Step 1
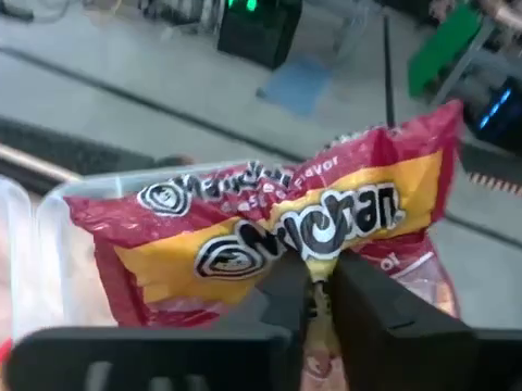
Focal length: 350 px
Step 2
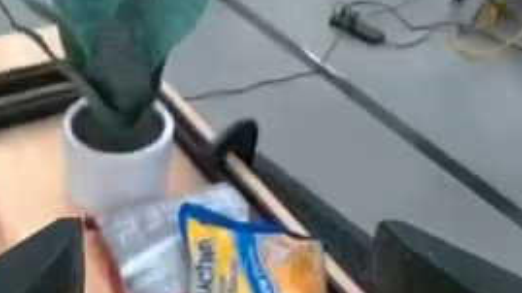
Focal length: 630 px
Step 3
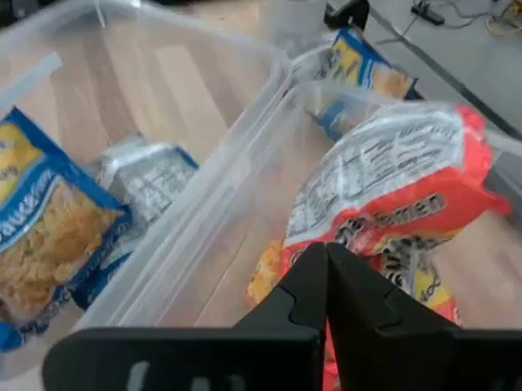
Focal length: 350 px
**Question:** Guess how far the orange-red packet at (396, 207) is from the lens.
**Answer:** The orange-red packet at (396, 207) has a depth from the camera of 0.15 meters.

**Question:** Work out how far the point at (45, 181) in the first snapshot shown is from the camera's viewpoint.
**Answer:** In camera coordinates, the point at (45, 181) in the first snapshot shown has a depth of 0.43 meters.

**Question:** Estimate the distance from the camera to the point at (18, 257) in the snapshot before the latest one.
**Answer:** The estimated depth of the point at (18, 257) in the snapshot before the latest one from the camera is 0.08 meters.

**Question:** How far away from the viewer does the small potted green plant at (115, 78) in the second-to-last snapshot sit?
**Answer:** Seen from the camera, the small potted green plant at (115, 78) in the second-to-last snapshot lies at a depth of 0.46 meters.

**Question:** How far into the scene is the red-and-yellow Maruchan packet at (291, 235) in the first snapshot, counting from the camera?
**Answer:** The z-distance from the camera to the red-and-yellow Maruchan packet at (291, 235) in the first snapshot is 0.09 meters.

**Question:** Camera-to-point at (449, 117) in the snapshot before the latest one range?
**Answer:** The point at (449, 117) in the snapshot before the latest one appears at a camera distance of 2.40 meters.

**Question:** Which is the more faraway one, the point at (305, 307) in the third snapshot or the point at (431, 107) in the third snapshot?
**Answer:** Of the point at (305, 307) in the third snapshot and the point at (431, 107) in the third snapshot, the one with the larger depth is the point at (431, 107) in the third snapshot.

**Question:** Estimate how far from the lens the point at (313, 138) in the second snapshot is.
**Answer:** In camera coordinates, the point at (313, 138) in the second snapshot has a depth of 2.17 meters.

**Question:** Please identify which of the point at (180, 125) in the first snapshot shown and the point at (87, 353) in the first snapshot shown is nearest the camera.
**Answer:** Of the point at (180, 125) in the first snapshot shown and the point at (87, 353) in the first snapshot shown, the shallower in depth is the point at (87, 353) in the first snapshot shown.

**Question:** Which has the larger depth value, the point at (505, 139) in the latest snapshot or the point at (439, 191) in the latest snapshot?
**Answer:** Of the point at (505, 139) in the latest snapshot and the point at (439, 191) in the latest snapshot, the one with the larger depth is the point at (505, 139) in the latest snapshot.

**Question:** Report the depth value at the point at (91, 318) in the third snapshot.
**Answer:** The distance between the camera and the point at (91, 318) in the third snapshot comes out to 0.14 meters.

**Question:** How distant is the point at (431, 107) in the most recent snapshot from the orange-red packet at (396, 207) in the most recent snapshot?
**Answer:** The real-world distance between the orange-red packet at (396, 207) in the most recent snapshot and the point at (431, 107) in the most recent snapshot is approximately 0.07 meters.

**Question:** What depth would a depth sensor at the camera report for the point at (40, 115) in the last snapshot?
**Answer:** The range from the camera to the point at (40, 115) in the last snapshot is 0.42 meters.

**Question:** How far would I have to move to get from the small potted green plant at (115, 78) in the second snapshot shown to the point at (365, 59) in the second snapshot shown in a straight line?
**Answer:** As the crow flies, the small potted green plant at (115, 78) in the second snapshot shown to the point at (365, 59) in the second snapshot shown is 2.26 meters.

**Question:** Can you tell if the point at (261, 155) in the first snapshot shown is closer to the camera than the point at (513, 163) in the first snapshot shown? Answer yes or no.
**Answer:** yes

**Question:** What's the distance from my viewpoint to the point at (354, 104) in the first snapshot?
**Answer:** The range from the camera to the point at (354, 104) in the first snapshot is 2.72 meters.

